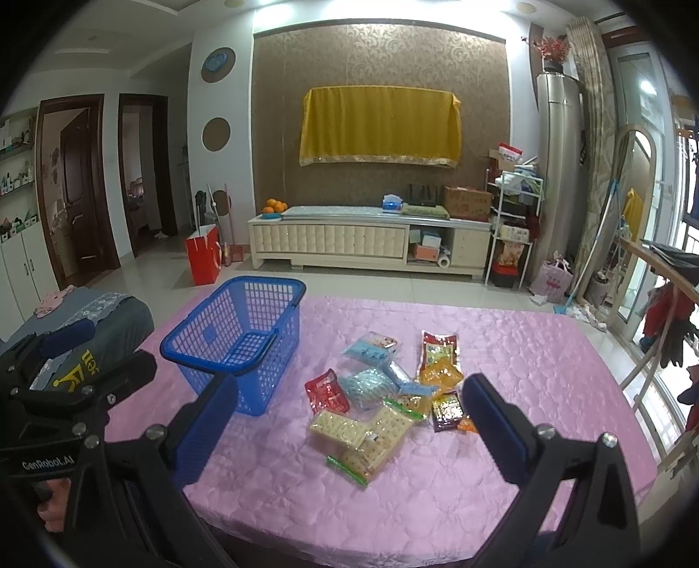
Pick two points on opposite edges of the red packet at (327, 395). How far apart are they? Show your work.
Physical span ~ 6.0 cm
Endpoints: (309, 404), (342, 389)
Apparent span = sqrt((342 - 309)**2 + (404 - 389)**2) = 36 px
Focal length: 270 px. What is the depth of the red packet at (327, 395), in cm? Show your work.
Distance = focal length * physical span / apparent span = 270 * 6.0 / 36 = 45.0 cm
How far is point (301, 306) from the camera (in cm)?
67.9
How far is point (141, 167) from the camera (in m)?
2.766
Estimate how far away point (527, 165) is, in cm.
139.3
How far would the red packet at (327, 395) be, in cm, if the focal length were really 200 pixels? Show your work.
Distance = focal length * physical span / apparent span = 200 * 6.0 / 36 = 33.3 cm
